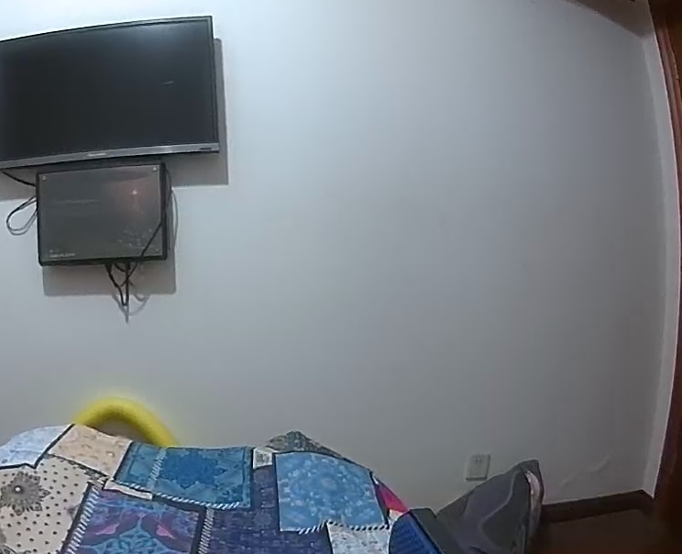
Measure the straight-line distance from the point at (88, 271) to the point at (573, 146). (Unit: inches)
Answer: Somewhere around 66.8in.
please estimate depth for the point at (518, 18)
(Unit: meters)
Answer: That's 1.847m.
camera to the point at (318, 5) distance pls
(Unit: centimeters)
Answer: Estimated at 170.6cm.
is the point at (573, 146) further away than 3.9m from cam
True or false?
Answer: false
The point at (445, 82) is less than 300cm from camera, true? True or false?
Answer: true
